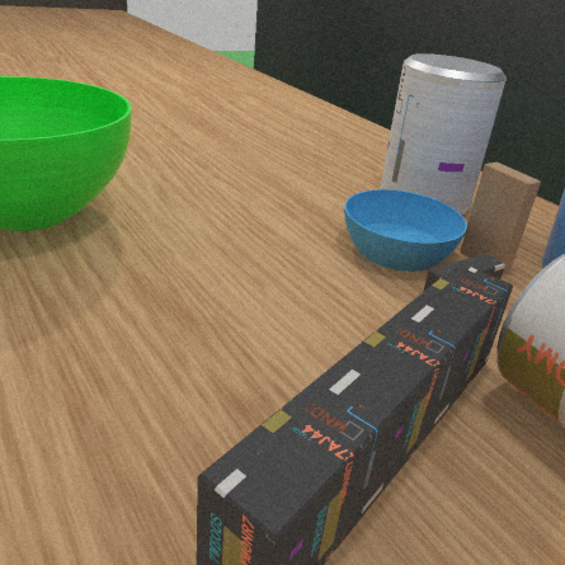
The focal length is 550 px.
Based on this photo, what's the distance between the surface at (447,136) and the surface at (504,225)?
3.2 inches
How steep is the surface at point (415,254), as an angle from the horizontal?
72 degrees
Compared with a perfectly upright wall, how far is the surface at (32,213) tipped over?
41 degrees
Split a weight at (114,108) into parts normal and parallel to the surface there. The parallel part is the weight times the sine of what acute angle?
85 degrees
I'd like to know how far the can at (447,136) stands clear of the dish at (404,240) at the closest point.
0.7 inches
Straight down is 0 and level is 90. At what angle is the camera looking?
58 degrees
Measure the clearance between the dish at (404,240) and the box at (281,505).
2.3 inches
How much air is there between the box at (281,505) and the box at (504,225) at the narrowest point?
3.6 inches
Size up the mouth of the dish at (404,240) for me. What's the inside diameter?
3.1 inches
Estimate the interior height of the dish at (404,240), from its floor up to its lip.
0.9 inches
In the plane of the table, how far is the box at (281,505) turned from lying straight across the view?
50 degrees
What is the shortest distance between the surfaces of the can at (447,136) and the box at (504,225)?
1.7 inches
